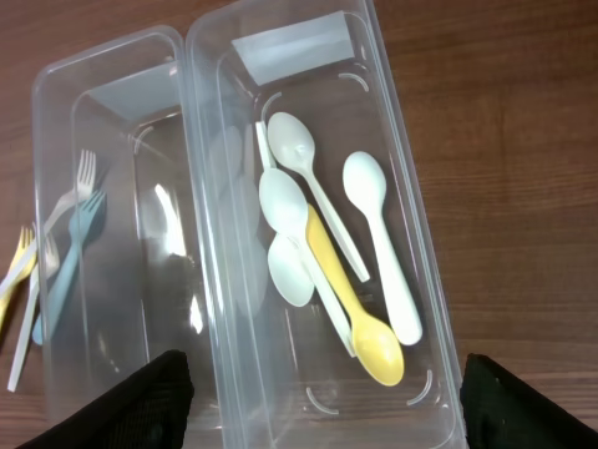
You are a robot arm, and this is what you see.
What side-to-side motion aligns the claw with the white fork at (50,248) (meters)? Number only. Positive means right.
-0.277
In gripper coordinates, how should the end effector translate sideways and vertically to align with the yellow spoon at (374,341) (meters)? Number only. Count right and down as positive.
0.035, 0.134
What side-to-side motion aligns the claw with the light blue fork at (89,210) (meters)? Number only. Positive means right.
-0.237
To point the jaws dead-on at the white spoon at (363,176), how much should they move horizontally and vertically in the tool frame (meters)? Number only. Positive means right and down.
0.028, 0.029
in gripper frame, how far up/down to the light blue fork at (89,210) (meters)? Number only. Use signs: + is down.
0.083
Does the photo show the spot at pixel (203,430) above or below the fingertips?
below
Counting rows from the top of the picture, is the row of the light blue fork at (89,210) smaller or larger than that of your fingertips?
smaller
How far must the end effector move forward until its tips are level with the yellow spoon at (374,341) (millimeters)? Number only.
166
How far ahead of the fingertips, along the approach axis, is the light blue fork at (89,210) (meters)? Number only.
0.295
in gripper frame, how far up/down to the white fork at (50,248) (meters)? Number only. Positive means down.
0.119
